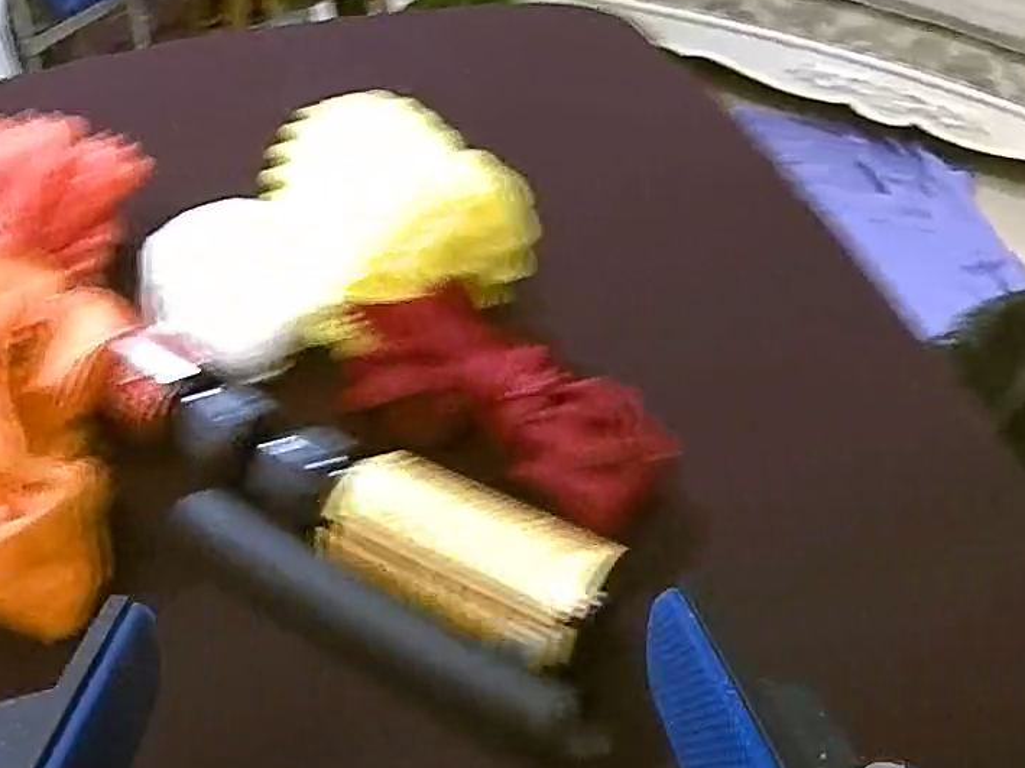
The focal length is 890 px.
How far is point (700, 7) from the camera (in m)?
1.492
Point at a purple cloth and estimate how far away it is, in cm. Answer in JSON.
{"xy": [898, 207], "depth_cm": 130.1}
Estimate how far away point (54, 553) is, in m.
0.155
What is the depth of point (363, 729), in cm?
14.9
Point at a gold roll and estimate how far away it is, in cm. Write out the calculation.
Position in the image: (505, 573)
Edge pixels: (433, 615), (491, 491)
Size in the image = √((491 - 433)² + (615 - 491)²) = 137 px
Real size ≈ 2.4 cm
Depth = focal length · real size / size in the image = 890 · 2.4 / 137 = 15.6 cm
